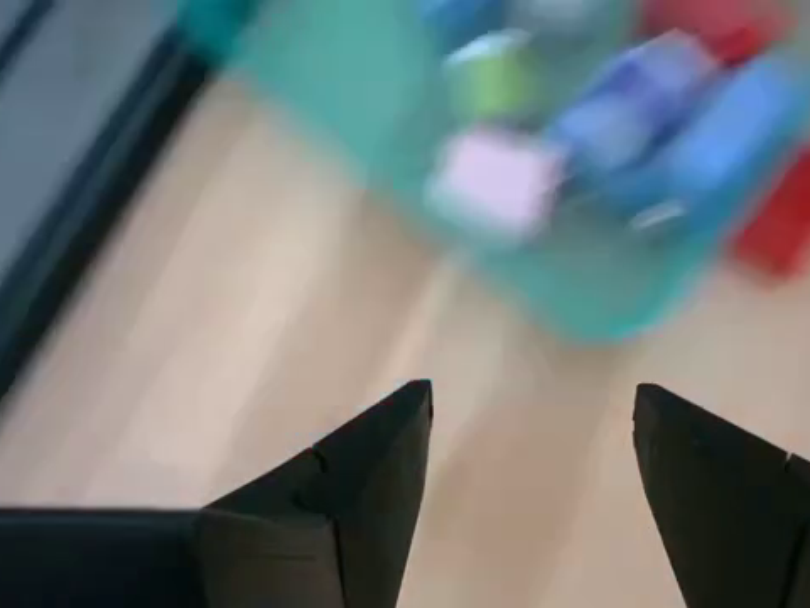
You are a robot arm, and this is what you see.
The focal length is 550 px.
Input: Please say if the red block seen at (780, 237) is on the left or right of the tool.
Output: The red block seen at (780, 237)? right.
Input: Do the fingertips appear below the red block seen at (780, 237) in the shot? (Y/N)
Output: Y.
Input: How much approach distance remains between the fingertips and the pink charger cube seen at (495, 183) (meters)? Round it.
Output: 0.13 m in the pointing direction.
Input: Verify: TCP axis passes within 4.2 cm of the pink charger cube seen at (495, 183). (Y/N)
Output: Y.
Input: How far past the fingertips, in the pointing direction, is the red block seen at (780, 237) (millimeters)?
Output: That'd be 134 mm.
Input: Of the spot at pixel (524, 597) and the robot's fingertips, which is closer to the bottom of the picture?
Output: The spot at pixel (524, 597) is closer to the bottom edge than the robot's fingertips.
